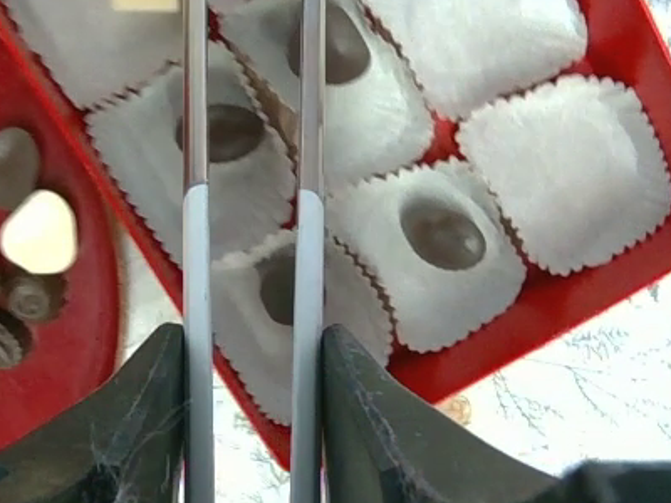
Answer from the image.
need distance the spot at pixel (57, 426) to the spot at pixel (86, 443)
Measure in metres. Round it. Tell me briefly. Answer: The distance from the spot at pixel (57, 426) to the spot at pixel (86, 443) is 0.01 metres.
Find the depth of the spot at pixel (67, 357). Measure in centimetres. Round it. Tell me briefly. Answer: From where the picture was taken, the spot at pixel (67, 357) is about 32 centimetres away.
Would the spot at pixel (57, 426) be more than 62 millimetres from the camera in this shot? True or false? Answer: True.
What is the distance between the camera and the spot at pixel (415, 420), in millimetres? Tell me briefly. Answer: The estimated depth of the spot at pixel (415, 420) from the camera is 94 millimetres.
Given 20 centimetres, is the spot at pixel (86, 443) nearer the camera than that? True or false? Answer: True.
